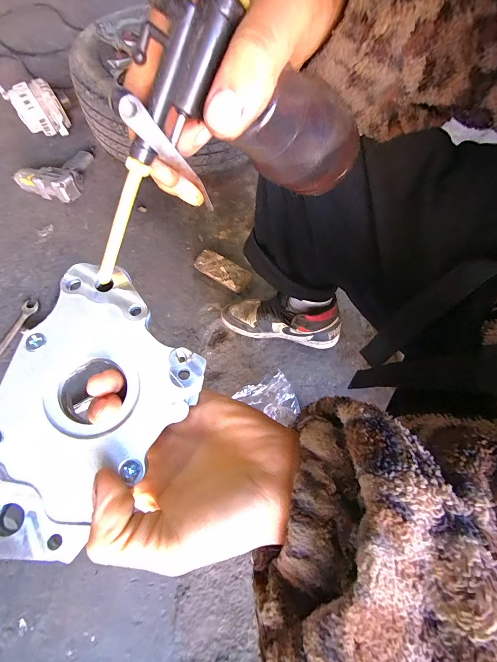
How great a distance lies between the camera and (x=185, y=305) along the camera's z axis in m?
0.761

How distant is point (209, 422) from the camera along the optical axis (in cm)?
17.7

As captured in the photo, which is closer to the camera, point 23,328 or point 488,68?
point 488,68

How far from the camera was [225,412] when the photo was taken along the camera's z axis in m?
0.176

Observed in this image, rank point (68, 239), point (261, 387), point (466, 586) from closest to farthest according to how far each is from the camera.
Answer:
1. point (466, 586)
2. point (261, 387)
3. point (68, 239)

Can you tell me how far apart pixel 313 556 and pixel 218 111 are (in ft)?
0.666

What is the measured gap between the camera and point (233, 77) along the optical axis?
0.115m

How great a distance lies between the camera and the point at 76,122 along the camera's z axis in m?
0.957

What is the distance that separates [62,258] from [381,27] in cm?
80.8

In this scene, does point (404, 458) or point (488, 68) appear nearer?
point (404, 458)

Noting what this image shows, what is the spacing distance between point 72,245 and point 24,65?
1.277 m

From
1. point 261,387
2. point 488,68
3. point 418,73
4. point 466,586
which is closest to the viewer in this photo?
point 466,586

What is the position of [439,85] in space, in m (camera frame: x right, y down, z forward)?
(0.157, -0.204, 0.243)

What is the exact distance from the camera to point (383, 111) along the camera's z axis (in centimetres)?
23.7

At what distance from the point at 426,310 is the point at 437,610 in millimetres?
250

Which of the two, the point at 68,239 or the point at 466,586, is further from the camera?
the point at 68,239

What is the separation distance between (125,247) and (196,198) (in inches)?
26.91

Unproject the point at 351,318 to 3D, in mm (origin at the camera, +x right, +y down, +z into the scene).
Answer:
(252, -33, 735)

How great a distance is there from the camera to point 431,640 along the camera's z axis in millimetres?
126

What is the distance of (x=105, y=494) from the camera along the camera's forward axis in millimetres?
137

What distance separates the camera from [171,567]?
134 mm

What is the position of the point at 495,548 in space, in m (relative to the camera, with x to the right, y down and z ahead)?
(0.106, 0.093, 0.136)

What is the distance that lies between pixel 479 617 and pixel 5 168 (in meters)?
1.345
